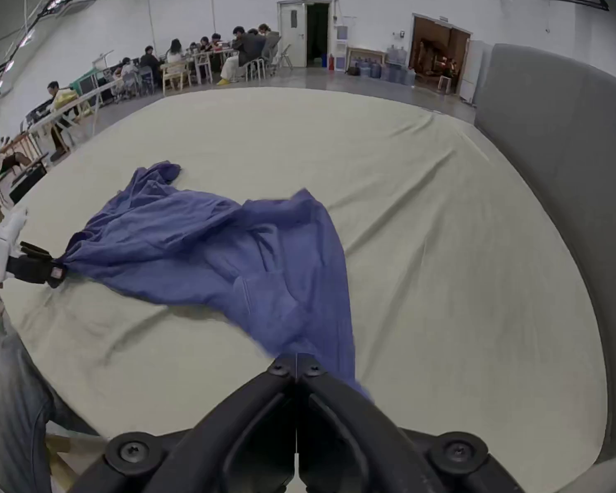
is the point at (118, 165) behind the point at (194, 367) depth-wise yes
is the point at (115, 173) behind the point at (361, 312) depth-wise yes
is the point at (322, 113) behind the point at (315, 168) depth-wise yes
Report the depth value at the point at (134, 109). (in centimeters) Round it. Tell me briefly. Looking through the camera, the point at (134, 109) is about 336 cm away.
